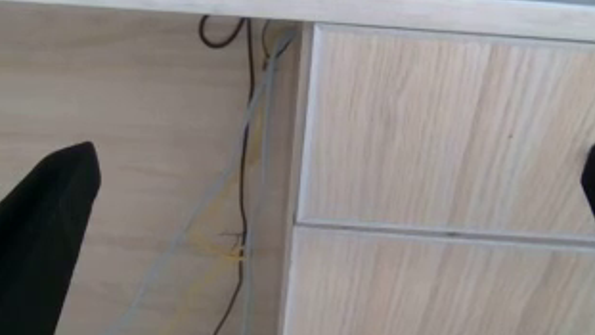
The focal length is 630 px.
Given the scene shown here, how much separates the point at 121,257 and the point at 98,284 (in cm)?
9.1

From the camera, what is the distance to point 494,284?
41.8 centimetres

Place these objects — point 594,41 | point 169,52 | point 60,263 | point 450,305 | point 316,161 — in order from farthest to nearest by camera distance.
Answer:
point 169,52 → point 450,305 → point 316,161 → point 594,41 → point 60,263

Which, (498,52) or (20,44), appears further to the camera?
(20,44)

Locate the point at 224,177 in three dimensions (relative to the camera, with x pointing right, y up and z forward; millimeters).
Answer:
(-119, -18, 1008)

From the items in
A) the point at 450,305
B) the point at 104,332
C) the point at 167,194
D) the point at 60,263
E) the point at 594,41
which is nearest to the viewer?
the point at 60,263

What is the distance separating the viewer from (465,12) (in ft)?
1.035

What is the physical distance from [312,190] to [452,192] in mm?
85

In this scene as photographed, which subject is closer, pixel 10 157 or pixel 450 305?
pixel 450 305

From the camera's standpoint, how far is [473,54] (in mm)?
328

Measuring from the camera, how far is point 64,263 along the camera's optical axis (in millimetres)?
110

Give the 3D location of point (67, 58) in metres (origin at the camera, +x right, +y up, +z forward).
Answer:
(-0.335, 0.157, 0.905)

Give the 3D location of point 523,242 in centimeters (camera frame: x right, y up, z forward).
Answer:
(14.5, -4.9, 39.6)

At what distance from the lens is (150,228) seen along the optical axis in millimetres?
1082

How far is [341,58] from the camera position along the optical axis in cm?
33.4

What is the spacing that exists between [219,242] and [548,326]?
2.376ft

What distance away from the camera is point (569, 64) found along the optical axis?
32.7 cm

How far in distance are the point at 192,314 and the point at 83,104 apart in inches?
18.69

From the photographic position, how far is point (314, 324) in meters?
0.449

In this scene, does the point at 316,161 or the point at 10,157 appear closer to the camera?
the point at 316,161

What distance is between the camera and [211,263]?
111.7cm

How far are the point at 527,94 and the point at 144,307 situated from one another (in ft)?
3.294

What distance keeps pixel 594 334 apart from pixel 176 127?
2.233ft
